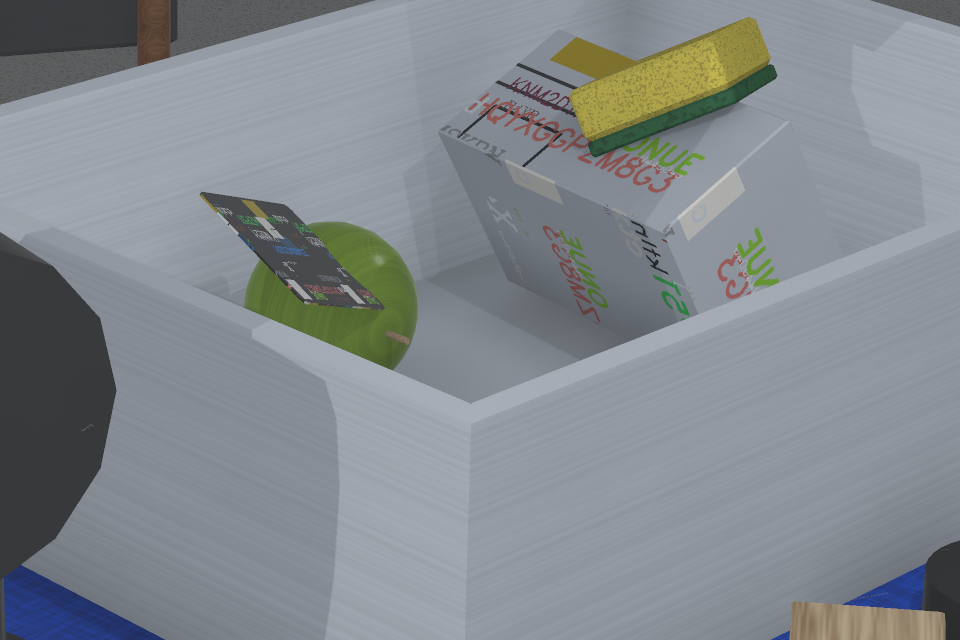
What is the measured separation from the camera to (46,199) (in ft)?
4.23

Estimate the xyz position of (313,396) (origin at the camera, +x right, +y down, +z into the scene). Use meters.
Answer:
(-0.049, 0.023, 1.081)

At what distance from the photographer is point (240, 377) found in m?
1.10

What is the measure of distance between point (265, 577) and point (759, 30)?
1.232 ft

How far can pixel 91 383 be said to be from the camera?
3.219ft

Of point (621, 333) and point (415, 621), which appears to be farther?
point (621, 333)

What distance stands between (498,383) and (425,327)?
0.06 m

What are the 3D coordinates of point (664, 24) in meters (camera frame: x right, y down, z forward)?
(0.075, -0.120, 1.480)

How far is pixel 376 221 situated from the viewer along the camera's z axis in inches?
55.82

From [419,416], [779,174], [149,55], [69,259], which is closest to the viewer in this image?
[419,416]

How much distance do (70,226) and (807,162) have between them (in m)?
0.31

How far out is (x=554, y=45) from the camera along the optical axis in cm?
139.7

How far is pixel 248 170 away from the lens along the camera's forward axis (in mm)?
1358

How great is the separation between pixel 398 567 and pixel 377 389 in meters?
0.06

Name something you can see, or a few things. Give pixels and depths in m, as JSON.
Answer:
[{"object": "box", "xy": [635, 200], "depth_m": 1.306}]

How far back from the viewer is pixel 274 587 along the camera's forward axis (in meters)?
1.12

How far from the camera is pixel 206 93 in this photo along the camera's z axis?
1.33m

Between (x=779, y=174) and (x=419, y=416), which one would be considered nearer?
(x=419, y=416)
